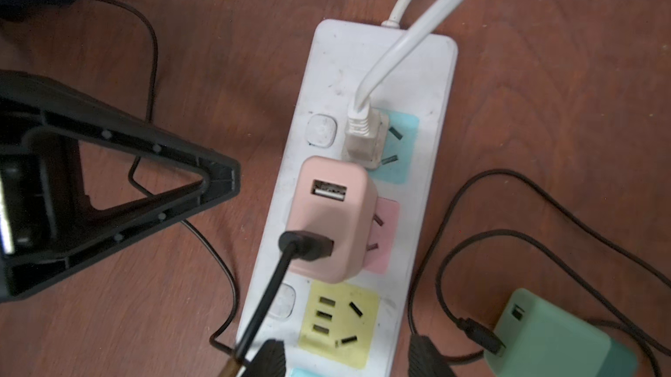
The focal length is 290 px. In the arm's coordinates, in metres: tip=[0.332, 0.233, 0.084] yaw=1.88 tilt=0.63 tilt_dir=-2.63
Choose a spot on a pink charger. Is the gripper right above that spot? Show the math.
Pink charger: at (330, 218)
Where the gripper would land: (368, 323)
Offset right in the picture ≈ -0.009 m
Offset up in the picture ≈ 0.042 m
Picture right, in the arm's axes = (cos(yaw), sin(yaw)) = (cos(1.88), sin(1.88)) = (-0.304, 0.953)
Picture up, in the arm's axes = (-sin(yaw), cos(yaw)) = (-0.953, -0.304)
Move = offset right * picture right + offset up * picture up = -0.009 * (-0.304, 0.953) + 0.042 * (-0.953, -0.304) = (-0.037, -0.021) m
Goal = tip + move = (0.332, 0.233) + (-0.037, -0.021) = (0.295, 0.212) m
Distance to move = sqrt((-0.037)^2 + (-0.021)^2) = 0.043 m
Lined up (within 0.02 m)? 0.043 >= 0.02, so no
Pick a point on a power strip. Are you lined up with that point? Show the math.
Power strip: at (343, 49)
Where the gripper would land: (368, 323)
Offset right in the picture ≈ -0.014 m
Offset up in the picture ≈ 0.130 m
Picture right, in the arm's axes = (cos(yaw), sin(yaw)) = (cos(1.88), sin(1.88)) = (-0.304, 0.953)
Picture up, in the arm's axes = (-sin(yaw), cos(yaw)) = (-0.953, -0.304)
Move = offset right * picture right + offset up * picture up = -0.014 * (-0.304, 0.953) + 0.130 * (-0.953, -0.304) = (-0.120, -0.053) m
Goal = tip + move = (0.332, 0.233) + (-0.120, -0.053) = (0.212, 0.180) m
Distance to move = sqrt((-0.120)^2 + (-0.053)^2) = 0.131 m
Lined up (within 0.02 m)? 0.131 >= 0.02, so no
